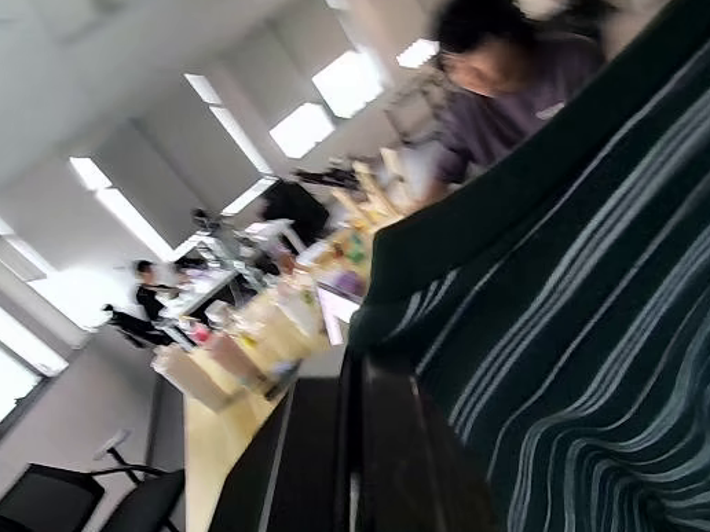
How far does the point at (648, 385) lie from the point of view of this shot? 12.5 centimetres
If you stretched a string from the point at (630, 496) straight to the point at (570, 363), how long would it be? 9.6 centimetres
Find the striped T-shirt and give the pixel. (608, 312)
